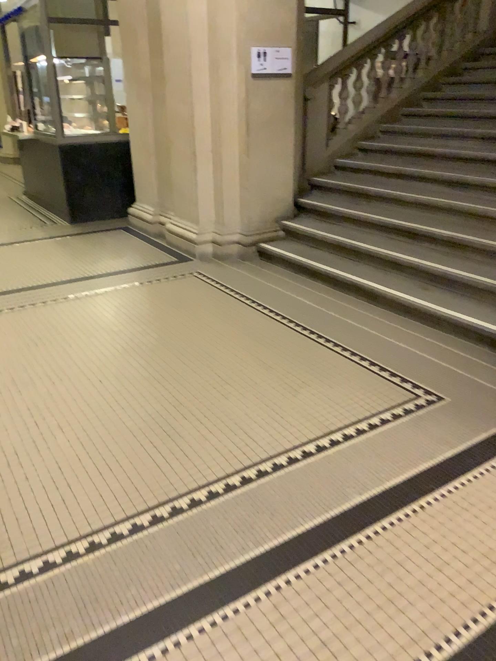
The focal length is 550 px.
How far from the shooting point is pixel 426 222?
4.45m

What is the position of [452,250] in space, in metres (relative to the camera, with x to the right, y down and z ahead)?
(1.59, -0.56, 4.26)

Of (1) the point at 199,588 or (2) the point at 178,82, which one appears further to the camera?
(2) the point at 178,82

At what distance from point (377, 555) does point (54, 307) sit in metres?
3.10

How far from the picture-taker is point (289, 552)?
1.89 meters

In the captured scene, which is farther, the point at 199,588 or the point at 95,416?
the point at 95,416

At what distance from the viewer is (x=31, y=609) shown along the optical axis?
1690 millimetres

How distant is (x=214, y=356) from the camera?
336 centimetres

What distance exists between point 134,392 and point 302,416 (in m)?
0.91

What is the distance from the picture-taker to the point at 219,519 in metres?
2.05

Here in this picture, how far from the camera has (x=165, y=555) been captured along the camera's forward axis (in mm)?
1899

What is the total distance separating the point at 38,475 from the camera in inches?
90.6

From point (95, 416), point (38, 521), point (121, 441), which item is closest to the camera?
point (38, 521)

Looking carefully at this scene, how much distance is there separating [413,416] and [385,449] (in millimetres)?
339

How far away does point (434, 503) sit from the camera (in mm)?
2115

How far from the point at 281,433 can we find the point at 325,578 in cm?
84

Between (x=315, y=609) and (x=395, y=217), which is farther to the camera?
(x=395, y=217)

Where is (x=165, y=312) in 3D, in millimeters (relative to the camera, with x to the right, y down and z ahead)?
(-597, -79, 4027)

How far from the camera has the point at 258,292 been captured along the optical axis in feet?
14.5

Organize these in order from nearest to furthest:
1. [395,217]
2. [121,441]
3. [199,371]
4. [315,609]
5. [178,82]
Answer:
[315,609] → [121,441] → [199,371] → [395,217] → [178,82]

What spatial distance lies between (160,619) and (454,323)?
2.70 metres

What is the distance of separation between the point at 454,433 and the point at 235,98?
3.55 metres

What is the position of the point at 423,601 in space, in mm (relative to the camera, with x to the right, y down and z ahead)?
(544, 858, 1694)
